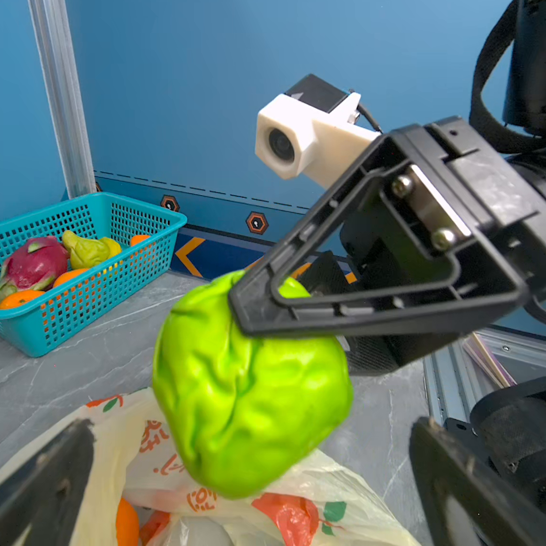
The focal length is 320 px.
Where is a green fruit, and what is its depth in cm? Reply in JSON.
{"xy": [255, 397], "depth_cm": 9.2}
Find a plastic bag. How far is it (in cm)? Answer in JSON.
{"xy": [319, 507], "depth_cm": 22.5}
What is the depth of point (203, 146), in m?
0.61
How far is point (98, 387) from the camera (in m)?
0.42
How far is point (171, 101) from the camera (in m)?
0.59
